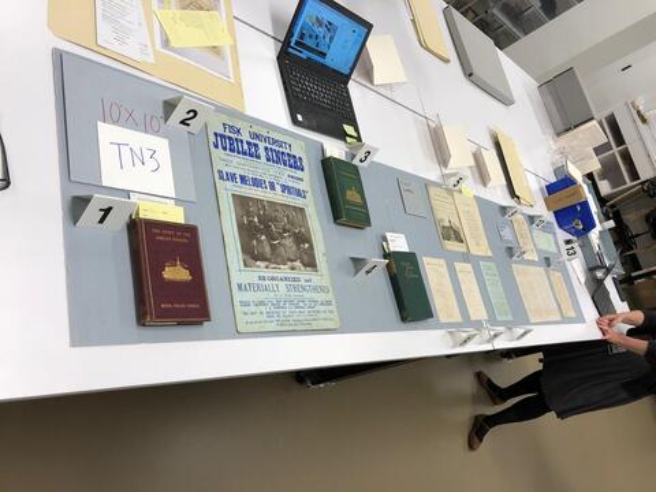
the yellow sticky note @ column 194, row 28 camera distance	1.4 meters
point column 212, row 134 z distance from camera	1.4 meters
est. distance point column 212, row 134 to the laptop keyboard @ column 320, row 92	0.4 meters
